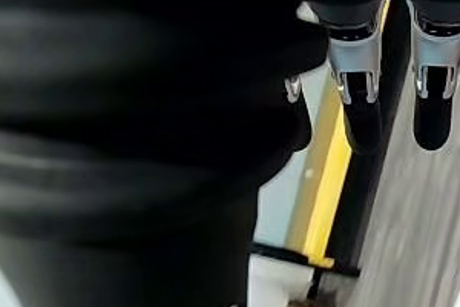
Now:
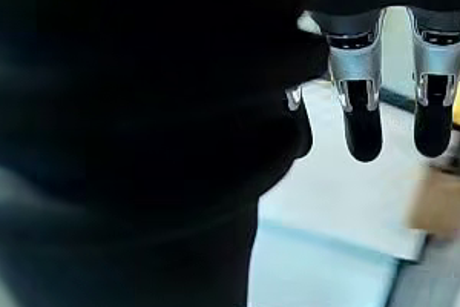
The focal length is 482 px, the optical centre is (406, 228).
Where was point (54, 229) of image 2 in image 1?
on the gripper
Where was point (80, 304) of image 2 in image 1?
on the gripper
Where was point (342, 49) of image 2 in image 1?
on the gripper
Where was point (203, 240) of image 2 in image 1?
on the gripper
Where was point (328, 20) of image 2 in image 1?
on the gripper
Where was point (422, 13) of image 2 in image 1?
on the gripper
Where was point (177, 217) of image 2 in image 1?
on the gripper
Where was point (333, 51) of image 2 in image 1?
on the gripper
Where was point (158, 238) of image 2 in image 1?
on the gripper
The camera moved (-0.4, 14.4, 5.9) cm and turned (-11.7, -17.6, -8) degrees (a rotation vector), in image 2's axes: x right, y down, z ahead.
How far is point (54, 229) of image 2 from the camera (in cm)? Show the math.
Match in image 1: it moves with the camera, so can't triangulate
Estimated depth ≈ 6.1 cm
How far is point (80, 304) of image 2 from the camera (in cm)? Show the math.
Match in image 1: it moves with the camera, so can't triangulate
Estimated depth ≈ 7.1 cm
